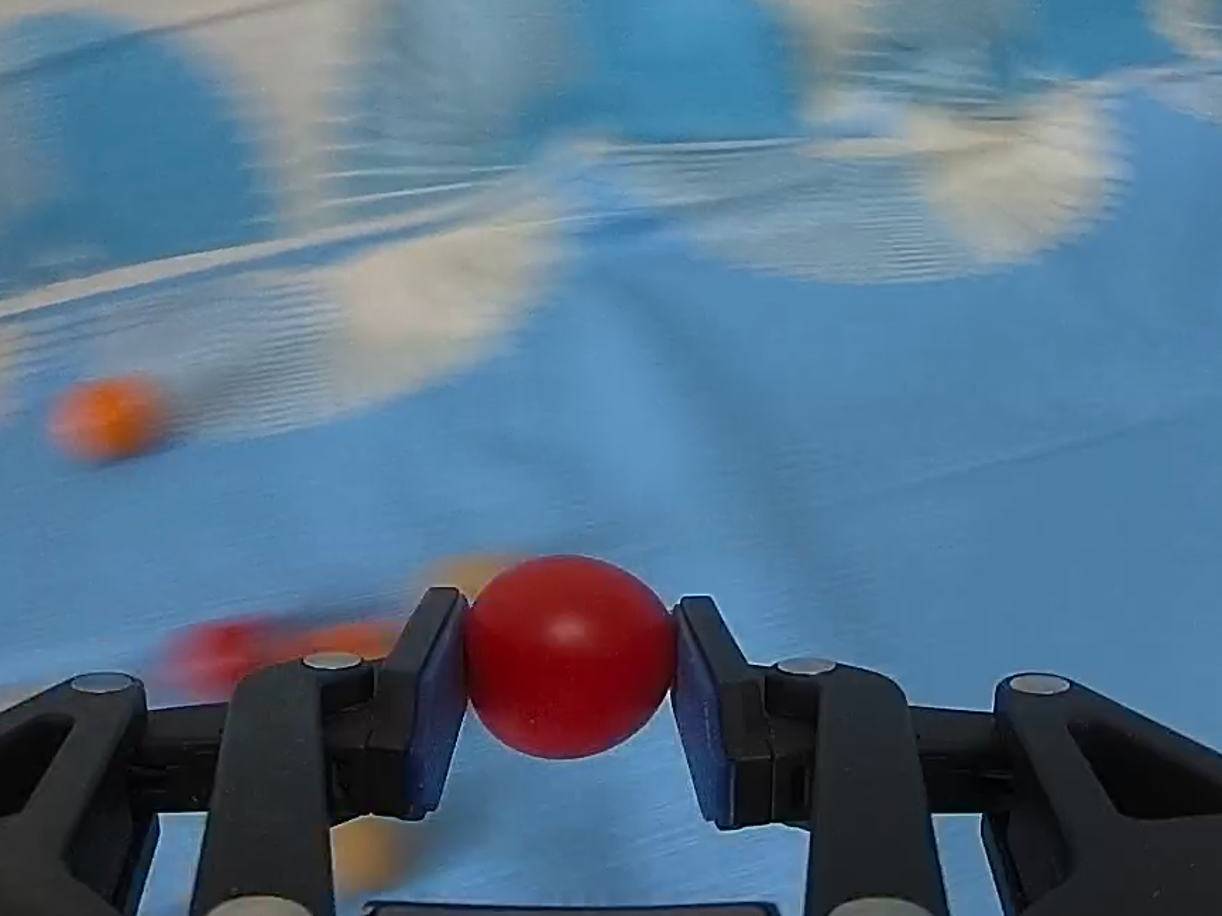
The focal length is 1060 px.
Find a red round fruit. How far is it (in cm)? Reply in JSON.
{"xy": [572, 675], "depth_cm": 12.0}
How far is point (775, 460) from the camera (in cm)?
37.1
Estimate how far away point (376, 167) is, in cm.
54.9
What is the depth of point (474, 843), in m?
0.27
